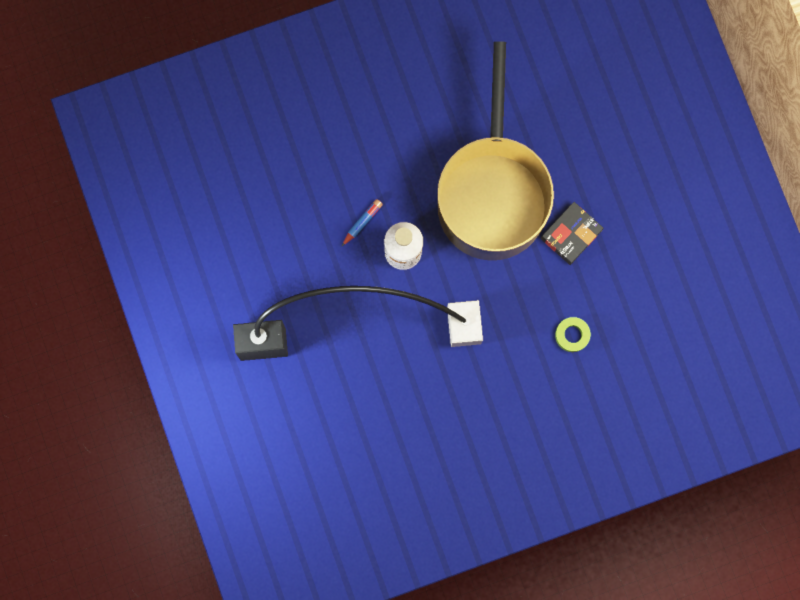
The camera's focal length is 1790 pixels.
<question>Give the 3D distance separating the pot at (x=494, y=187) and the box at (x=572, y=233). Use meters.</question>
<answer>About 0.16 metres.</answer>
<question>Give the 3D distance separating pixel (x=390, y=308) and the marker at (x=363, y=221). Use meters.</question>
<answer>About 0.16 metres.</answer>
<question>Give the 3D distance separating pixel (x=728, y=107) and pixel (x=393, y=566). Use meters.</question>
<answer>About 1.02 metres.</answer>
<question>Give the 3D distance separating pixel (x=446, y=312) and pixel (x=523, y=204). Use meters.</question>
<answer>About 0.27 metres.</answer>
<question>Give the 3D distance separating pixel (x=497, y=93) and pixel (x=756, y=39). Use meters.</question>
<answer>About 0.45 metres.</answer>
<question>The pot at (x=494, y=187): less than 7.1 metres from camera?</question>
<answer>Yes.</answer>
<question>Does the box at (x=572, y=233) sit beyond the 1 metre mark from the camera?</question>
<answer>Yes.</answer>
